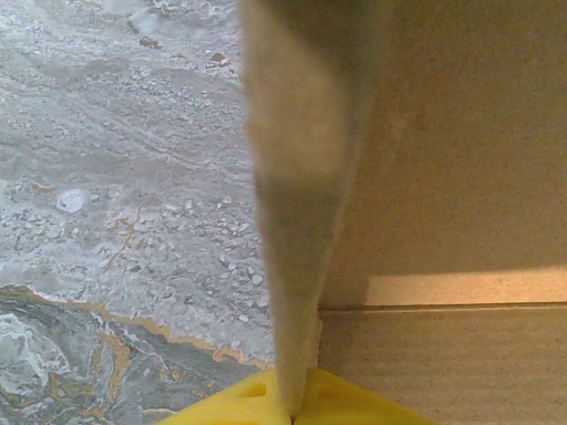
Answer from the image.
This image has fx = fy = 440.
i need the depth for the spot at (514, 8)
Answer in metres.
0.062 m

What is the depth value of the spot at (13, 11) in metres?
0.213 m

So how far away from us is the spot at (171, 203) in this picture in metres?
0.157 m

What's the range from the camera to the spot at (522, 303) in metres?
0.131 m

